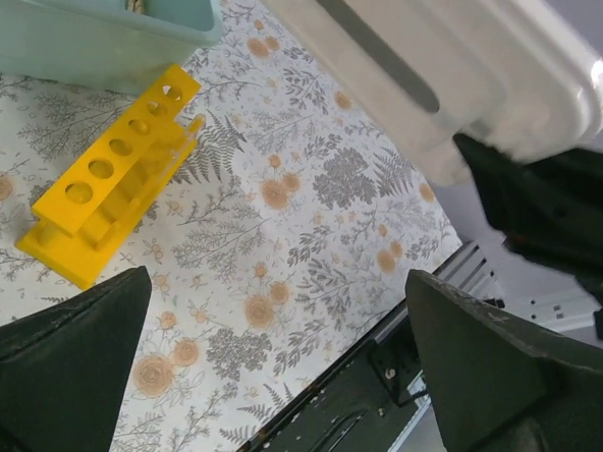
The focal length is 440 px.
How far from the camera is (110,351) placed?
4.45 inches

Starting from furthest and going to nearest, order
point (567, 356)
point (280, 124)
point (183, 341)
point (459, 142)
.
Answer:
point (280, 124), point (183, 341), point (459, 142), point (567, 356)

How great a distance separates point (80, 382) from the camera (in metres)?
0.097

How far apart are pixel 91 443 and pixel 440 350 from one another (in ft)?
0.299

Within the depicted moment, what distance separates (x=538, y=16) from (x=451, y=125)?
0.097 m

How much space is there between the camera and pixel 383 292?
0.677m

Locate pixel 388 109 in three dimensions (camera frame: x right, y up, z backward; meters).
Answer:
(0.064, 0.086, -0.325)

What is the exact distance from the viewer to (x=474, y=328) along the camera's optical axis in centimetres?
9.8

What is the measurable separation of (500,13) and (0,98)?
0.466 m

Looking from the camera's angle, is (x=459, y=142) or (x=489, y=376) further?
(x=459, y=142)

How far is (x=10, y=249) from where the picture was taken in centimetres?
39.3

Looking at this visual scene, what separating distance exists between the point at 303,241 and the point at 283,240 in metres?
0.034

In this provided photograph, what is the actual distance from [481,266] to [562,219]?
25.44 inches

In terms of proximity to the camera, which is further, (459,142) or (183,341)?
(183,341)

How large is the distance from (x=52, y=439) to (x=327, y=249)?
0.561 metres

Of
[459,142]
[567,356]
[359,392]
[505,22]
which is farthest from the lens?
[359,392]

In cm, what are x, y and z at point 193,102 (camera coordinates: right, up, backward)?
(-14.8, 16.8, -58.6)

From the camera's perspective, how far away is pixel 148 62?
46.2 centimetres

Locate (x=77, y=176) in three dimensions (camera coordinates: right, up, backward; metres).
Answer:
(-0.191, 0.042, -0.364)

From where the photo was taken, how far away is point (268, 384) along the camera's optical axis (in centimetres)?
50.5

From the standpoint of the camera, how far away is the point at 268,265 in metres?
0.566

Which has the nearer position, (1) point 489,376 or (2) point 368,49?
(1) point 489,376

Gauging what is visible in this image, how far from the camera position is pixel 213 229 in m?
0.535
